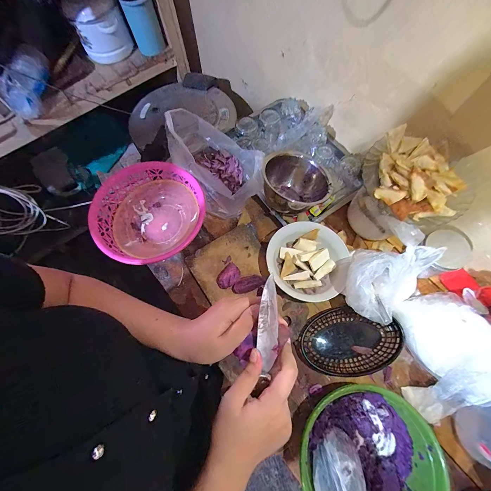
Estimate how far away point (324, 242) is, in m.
0.559
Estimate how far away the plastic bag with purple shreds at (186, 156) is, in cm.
62.2
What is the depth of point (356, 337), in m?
0.531
